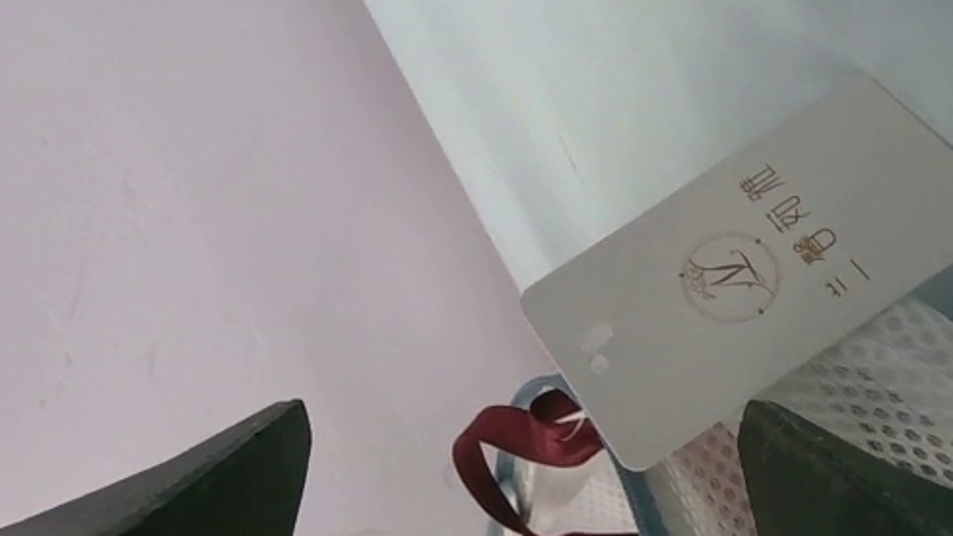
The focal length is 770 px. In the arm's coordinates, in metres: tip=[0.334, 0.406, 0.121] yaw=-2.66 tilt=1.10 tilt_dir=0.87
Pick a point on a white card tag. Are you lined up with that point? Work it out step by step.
White card tag: pixel (674, 319)
Going straight down, the gripper lands at: (633, 343)
Gap right in the image ≈ 0.000 m
Gap up in the image ≈ 0.001 m
Image right, in the arm's axes = (cos(yaw), sin(yaw)) = (cos(-2.66), sin(-2.66)) = (-0.886, -0.463)
Image up, in the arm's axes = (-sin(yaw), cos(yaw)) = (0.463, -0.886)
Move = gap right × image right + gap up × image up = 0.000 × (-0.886, -0.463) + 0.001 × (0.463, -0.886) = (0.000, -0.001) m
Goal = tip + move = (0.334, 0.406) + (0.000, -0.001) = (0.334, 0.405) m
Distance to move = √(0.000² + (-0.001)²) = 0.001 m
Lined up (within 0.02 m)? 0.001 < 0.02, so yes
